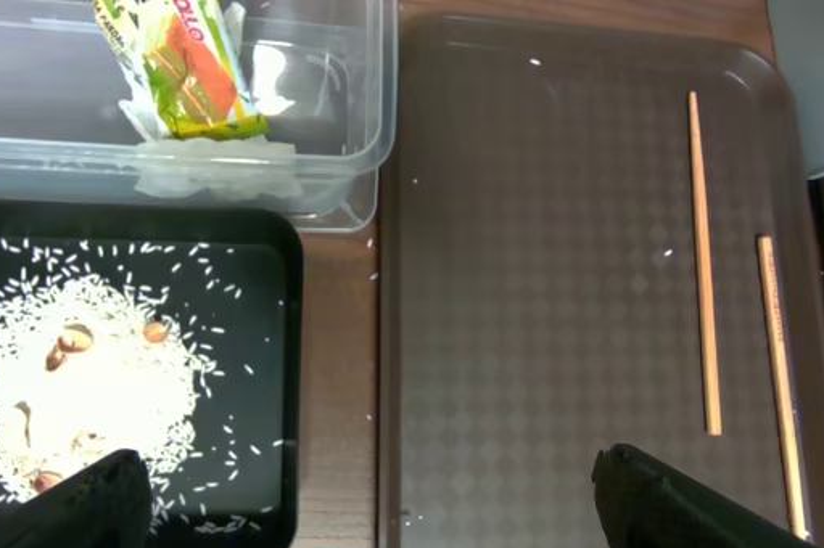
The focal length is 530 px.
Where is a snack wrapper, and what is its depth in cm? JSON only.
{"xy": [166, 34], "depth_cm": 25.1}
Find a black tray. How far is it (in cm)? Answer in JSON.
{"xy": [253, 249], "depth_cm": 31.9}
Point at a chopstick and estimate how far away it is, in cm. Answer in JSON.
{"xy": [704, 248], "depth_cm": 35.7}
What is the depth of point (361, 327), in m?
0.321
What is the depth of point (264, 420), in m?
0.304
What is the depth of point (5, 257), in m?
0.299
